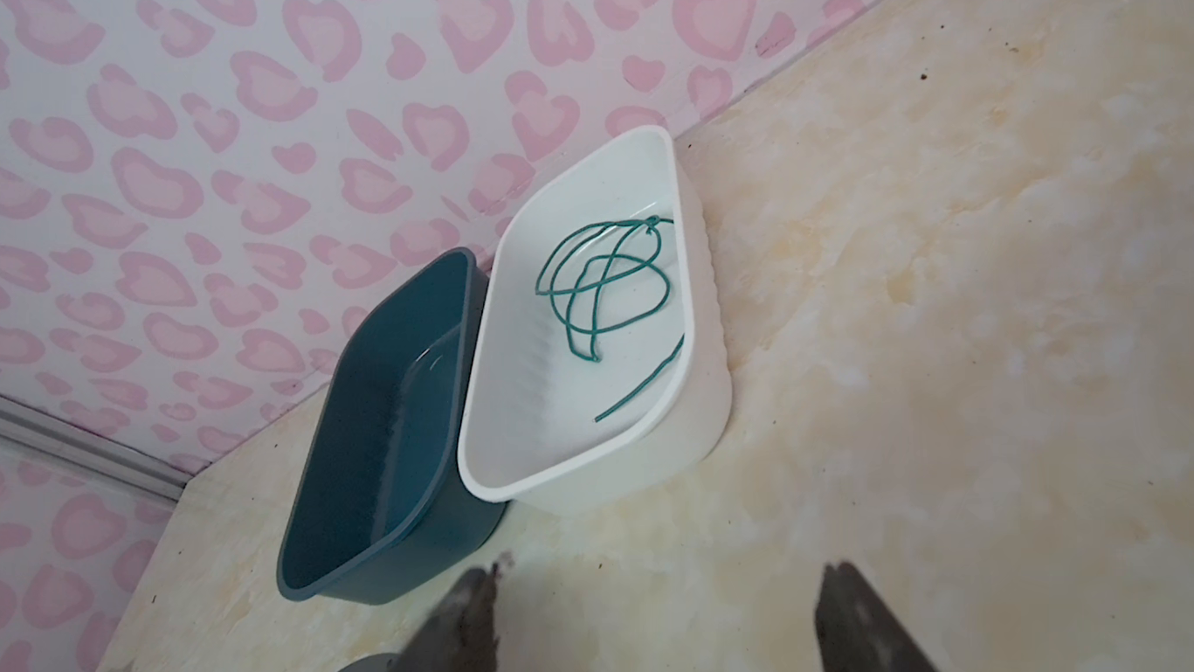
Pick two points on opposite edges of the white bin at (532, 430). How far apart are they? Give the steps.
Actual size ≈ 24.7 cm
Edge pixels: (576, 511), (652, 127)
Size in the image = √((652 − 576)² + (511 − 127)²) = 391 px
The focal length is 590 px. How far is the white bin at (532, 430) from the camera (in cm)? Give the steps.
Distance from the camera = focal length × actual size ÷ size in the image = 590 × 24.7 ÷ 391 = 37.3 cm
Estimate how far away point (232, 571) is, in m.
0.557
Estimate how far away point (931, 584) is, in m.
0.228
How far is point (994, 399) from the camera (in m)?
0.252
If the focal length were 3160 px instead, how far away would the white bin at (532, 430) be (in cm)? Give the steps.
Distance from the camera = focal length × actual size ÷ size in the image = 3160 × 24.7 ÷ 391 = 199.6 cm
